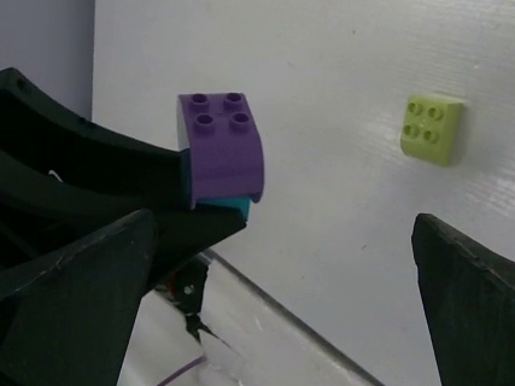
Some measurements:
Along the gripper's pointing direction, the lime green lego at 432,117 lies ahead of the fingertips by 14.9 cm.
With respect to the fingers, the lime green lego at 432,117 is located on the right.
